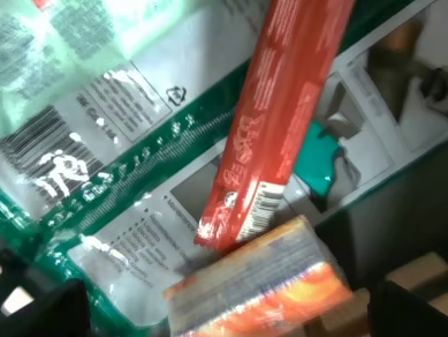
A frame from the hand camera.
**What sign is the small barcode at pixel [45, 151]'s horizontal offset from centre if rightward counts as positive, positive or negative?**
negative

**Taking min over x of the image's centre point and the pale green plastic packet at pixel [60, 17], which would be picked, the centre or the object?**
the object

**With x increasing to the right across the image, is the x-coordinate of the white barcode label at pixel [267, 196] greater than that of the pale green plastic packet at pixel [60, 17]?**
yes

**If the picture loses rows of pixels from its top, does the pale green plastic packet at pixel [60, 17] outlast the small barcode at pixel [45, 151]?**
no

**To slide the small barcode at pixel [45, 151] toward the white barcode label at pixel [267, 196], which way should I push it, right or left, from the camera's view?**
right

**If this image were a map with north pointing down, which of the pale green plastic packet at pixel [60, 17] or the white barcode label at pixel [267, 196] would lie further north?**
the white barcode label

